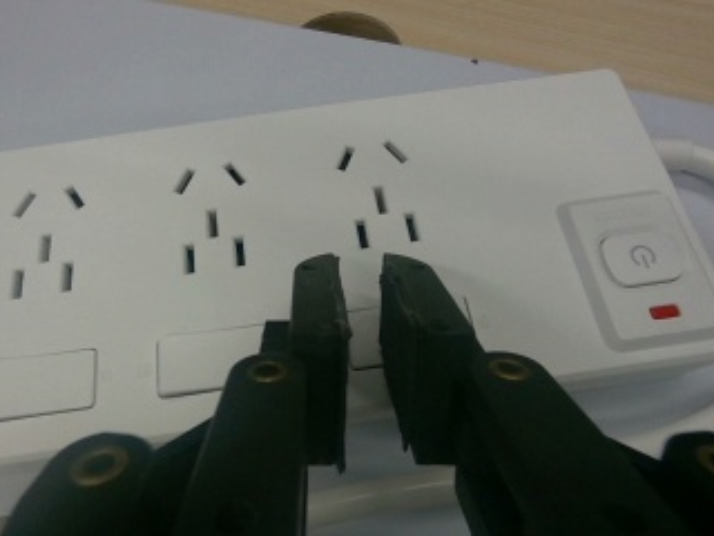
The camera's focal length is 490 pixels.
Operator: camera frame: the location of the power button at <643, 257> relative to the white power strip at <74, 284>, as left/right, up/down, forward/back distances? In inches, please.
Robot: Right: 5.4 in, up: 0.3 in and back: 0.3 in.
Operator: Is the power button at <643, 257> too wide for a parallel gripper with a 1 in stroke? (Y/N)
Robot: N.
